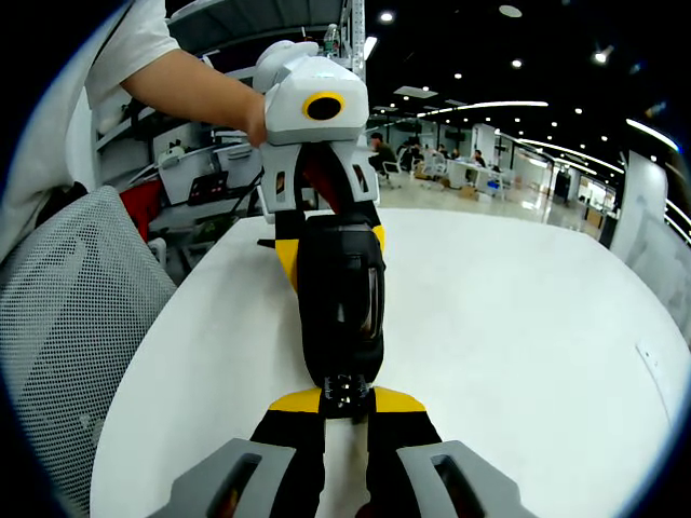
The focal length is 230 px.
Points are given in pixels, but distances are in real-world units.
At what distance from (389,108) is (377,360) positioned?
242.64 inches

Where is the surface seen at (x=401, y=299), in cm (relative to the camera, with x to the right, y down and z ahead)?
(5.0, 2.5, 21.8)

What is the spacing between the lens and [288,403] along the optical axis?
8.7 cm

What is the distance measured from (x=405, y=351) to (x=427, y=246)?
0.201m

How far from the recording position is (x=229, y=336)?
0.172 meters

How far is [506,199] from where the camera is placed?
3.743 m

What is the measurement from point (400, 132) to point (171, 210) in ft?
17.849

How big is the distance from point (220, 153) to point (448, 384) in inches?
53.15

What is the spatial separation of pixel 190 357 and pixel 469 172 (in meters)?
5.125

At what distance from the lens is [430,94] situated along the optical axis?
389.1cm

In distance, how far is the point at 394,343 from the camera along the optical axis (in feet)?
0.557

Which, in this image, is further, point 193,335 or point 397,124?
point 397,124

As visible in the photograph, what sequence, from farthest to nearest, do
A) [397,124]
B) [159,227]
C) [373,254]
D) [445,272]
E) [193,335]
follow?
[397,124] > [159,227] > [445,272] > [193,335] > [373,254]

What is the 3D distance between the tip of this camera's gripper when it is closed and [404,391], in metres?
0.037

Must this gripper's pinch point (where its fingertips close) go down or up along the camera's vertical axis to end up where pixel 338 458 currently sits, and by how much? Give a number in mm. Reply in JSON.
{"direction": "down", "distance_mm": 38}

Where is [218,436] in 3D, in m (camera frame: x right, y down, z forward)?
(-0.080, 0.100, 0.096)

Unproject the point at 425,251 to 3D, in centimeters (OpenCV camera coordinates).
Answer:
(10.7, -3.1, 30.7)

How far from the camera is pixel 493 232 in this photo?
0.393m

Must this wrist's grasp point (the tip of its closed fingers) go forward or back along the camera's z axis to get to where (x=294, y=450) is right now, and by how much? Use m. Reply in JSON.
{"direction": "back", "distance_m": 0.071}

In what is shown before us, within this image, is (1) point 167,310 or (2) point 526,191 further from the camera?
(2) point 526,191

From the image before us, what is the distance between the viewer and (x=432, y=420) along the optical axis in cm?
11.3

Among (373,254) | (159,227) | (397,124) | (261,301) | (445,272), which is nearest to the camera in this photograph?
(373,254)

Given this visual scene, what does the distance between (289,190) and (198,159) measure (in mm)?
1215

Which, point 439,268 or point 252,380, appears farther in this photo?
point 439,268

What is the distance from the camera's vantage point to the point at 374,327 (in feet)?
0.404

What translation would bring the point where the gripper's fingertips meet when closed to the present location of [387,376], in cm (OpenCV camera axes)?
(2.2, 0.9, 1.9)

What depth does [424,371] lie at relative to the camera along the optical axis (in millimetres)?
145
